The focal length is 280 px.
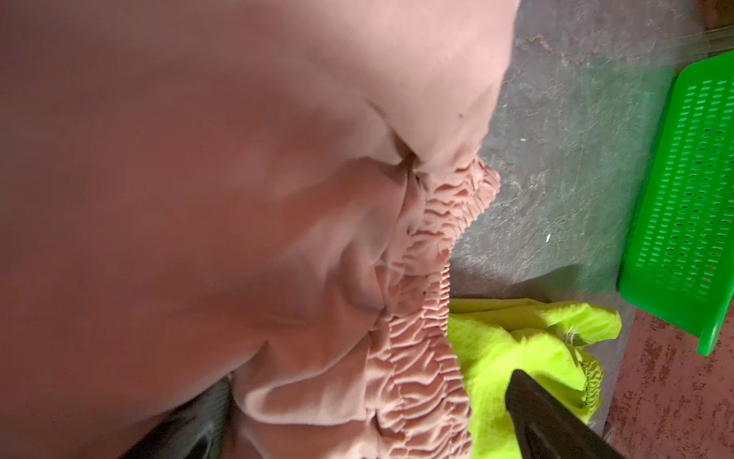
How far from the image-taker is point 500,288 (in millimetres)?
213

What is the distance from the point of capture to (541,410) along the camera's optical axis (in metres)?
0.077

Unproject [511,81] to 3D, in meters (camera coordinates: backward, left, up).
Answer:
(-0.171, -0.088, 0.085)

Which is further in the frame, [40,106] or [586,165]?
[586,165]

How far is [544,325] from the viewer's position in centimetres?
21.2

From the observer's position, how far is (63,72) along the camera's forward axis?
0.224ft

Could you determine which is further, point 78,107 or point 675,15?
point 675,15

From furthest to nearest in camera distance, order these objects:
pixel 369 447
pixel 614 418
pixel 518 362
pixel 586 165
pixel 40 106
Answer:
1. pixel 614 418
2. pixel 586 165
3. pixel 518 362
4. pixel 369 447
5. pixel 40 106

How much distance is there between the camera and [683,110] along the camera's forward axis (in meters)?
0.354

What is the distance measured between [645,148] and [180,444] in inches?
20.72

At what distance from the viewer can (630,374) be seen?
23.48 inches

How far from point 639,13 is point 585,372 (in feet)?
1.026

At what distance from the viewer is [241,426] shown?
0.288ft

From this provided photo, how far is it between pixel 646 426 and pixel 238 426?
851mm

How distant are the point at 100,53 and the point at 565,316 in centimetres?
29.8

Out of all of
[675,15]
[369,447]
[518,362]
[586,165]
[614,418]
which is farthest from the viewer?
[614,418]

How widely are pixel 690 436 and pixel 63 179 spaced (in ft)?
2.981

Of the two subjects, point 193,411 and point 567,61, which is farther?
point 567,61

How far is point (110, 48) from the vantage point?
0.072 meters

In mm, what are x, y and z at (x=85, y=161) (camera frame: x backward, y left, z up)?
(-74, 74, 17)

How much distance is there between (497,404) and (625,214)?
1.163 feet

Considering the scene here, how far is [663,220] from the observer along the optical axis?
36.5cm

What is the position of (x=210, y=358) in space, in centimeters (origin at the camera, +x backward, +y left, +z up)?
(-8.3, 4.6, -3.5)
